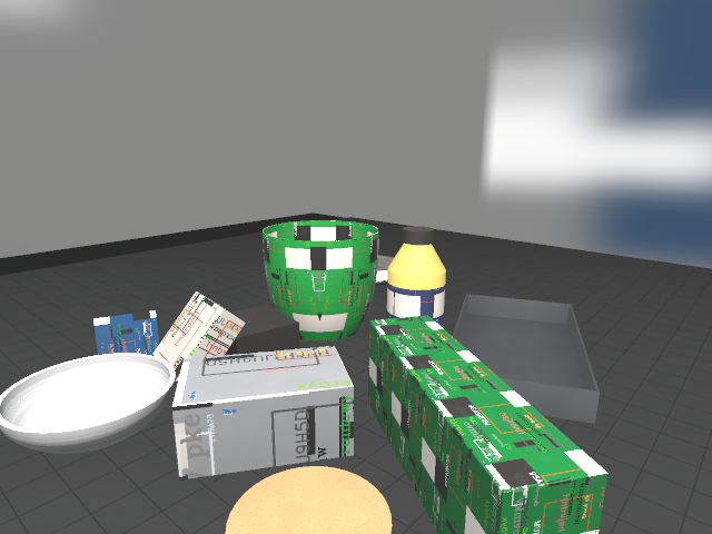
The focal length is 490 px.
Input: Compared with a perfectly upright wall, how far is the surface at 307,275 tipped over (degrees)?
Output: Roughly 3 degrees
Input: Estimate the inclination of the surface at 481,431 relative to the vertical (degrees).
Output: Roughly 90 degrees
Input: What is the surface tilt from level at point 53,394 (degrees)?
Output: Roughly 50 degrees
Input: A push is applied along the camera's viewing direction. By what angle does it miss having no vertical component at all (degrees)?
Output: Roughly 15 degrees
